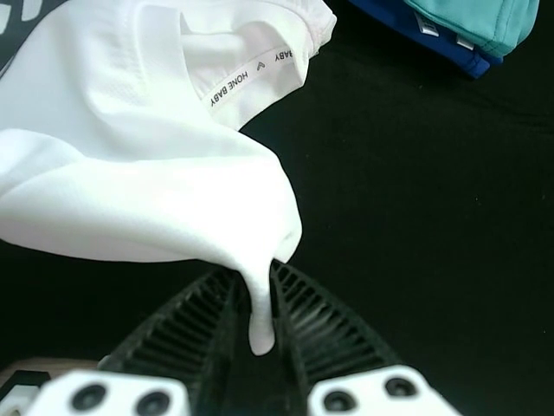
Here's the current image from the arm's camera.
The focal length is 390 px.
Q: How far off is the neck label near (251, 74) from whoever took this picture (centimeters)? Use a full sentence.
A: The neck label near (251, 74) sits 20.8 centimeters from the camera.
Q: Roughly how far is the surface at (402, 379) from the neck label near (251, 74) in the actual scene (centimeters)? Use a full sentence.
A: Between the surface at (402, 379) and the neck label near (251, 74), the distance is 17.1 centimeters.
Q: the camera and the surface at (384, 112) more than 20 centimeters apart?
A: Yes
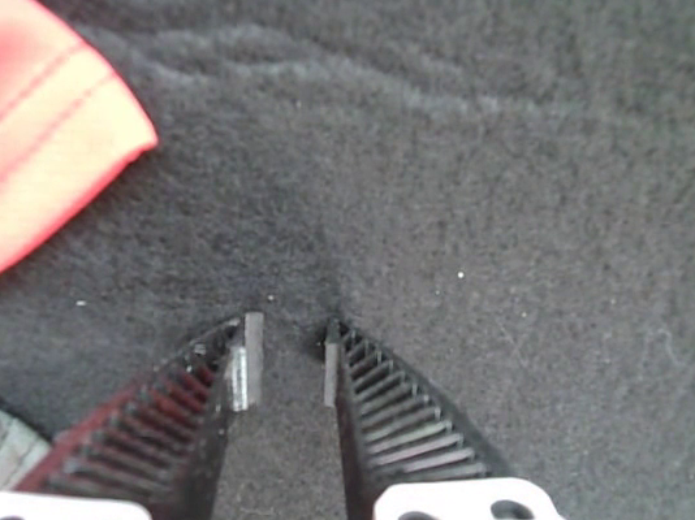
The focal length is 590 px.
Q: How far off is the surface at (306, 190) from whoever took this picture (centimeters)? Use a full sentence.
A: The surface at (306, 190) sits 14.1 centimeters from the camera.
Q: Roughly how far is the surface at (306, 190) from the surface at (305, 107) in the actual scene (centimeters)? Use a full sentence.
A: Between the surface at (306, 190) and the surface at (305, 107), the distance is 2.0 centimeters.
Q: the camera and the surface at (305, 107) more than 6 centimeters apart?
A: Yes
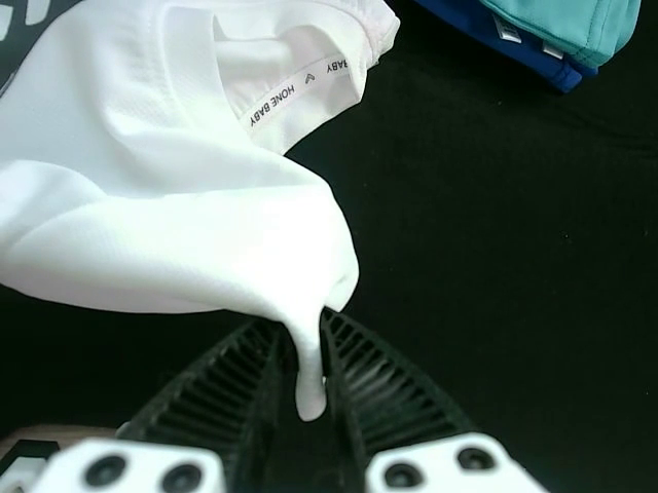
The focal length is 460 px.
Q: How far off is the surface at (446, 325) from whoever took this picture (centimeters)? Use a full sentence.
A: The surface at (446, 325) sits 25.8 centimeters from the camera.
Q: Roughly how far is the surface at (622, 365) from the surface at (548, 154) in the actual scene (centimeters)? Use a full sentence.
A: Between the surface at (622, 365) and the surface at (548, 154), the distance is 15.0 centimeters.
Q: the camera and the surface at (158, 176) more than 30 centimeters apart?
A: No
